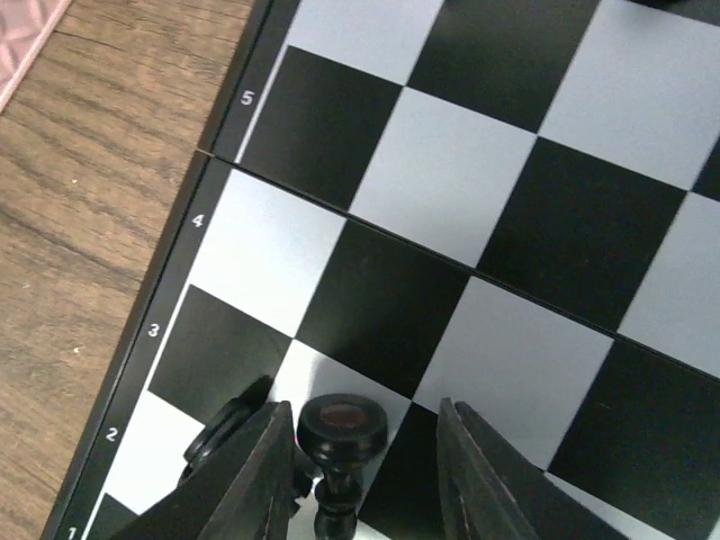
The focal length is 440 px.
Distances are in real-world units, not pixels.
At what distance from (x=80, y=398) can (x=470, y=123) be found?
0.144m

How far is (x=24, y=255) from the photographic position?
0.480ft

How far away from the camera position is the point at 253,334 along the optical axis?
0.359ft

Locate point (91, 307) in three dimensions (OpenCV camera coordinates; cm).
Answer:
(-8.6, 1.2, 14.0)

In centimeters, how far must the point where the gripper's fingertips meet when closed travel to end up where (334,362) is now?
1.7

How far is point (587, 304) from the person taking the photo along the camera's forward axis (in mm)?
92

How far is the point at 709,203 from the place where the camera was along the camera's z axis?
0.285 feet

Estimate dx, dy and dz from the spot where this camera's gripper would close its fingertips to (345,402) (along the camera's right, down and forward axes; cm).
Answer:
(-0.4, -0.6, 0.0)

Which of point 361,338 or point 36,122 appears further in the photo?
point 36,122

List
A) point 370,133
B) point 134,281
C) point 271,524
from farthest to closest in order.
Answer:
point 134,281 > point 370,133 > point 271,524

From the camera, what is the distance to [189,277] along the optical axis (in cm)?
11.4

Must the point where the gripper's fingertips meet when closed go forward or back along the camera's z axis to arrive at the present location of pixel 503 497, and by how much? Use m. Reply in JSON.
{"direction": "back", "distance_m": 0.038}

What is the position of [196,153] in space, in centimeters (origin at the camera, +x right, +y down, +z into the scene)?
(-4.2, -3.1, 11.5)

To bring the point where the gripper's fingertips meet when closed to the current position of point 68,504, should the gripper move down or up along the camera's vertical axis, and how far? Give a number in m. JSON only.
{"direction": "down", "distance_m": 0.032}

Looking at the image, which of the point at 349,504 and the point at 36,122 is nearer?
the point at 349,504

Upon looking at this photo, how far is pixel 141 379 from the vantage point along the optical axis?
118mm

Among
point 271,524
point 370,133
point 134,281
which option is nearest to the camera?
point 271,524

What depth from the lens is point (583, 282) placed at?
92 millimetres

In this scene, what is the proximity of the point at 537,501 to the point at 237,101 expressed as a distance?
10.6 cm

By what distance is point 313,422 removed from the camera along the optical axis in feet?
0.294

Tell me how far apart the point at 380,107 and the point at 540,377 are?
70 mm

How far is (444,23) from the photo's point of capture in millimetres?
99

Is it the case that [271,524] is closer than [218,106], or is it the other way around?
[271,524]

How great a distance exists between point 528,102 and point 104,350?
141mm

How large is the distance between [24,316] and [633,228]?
0.591 feet

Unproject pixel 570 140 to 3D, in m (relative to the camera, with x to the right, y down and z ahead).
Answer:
(0.045, -0.028, 0.093)

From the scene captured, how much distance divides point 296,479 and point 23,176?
0.443ft
